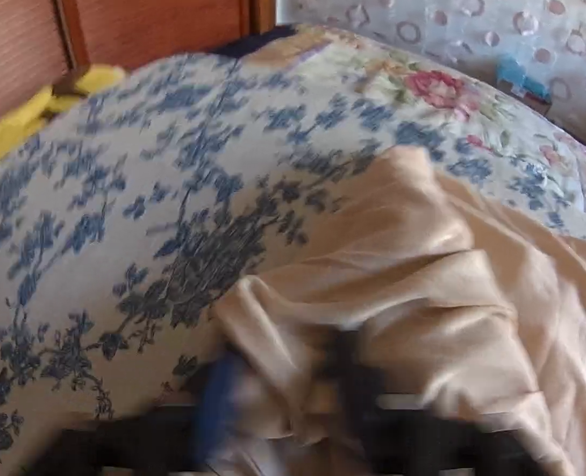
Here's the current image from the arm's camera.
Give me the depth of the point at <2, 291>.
about 5.7 inches
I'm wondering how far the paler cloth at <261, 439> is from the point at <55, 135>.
about 12.6 inches
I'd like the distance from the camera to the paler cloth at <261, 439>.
about 4.0 inches
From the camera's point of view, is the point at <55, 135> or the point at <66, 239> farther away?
the point at <55, 135>
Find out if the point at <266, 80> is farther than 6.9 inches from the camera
yes
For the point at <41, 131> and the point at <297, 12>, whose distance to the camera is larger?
the point at <297, 12>
